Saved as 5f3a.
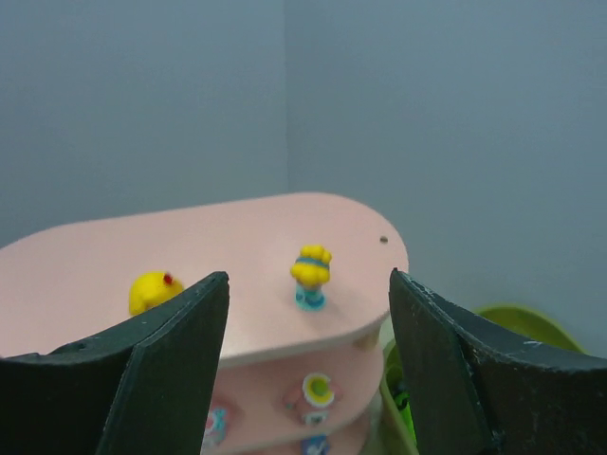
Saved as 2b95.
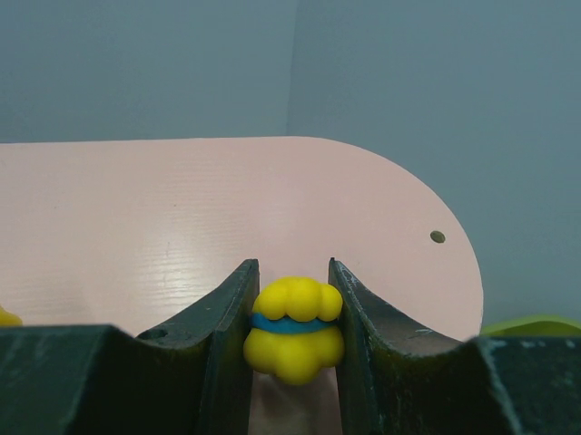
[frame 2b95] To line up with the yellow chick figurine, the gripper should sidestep left.
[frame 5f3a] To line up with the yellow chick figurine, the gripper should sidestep left.
